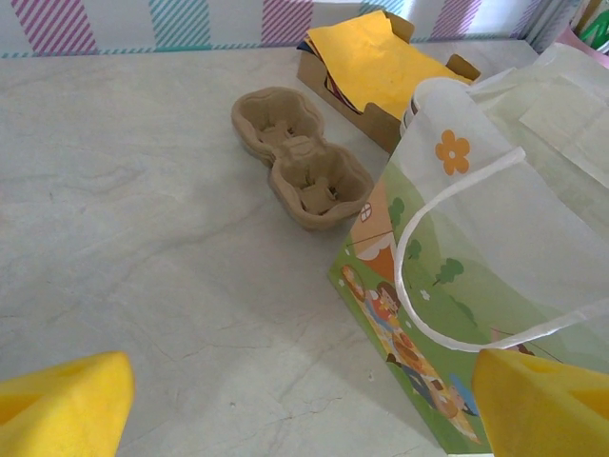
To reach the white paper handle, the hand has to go right.
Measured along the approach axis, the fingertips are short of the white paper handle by 5.7 cm.
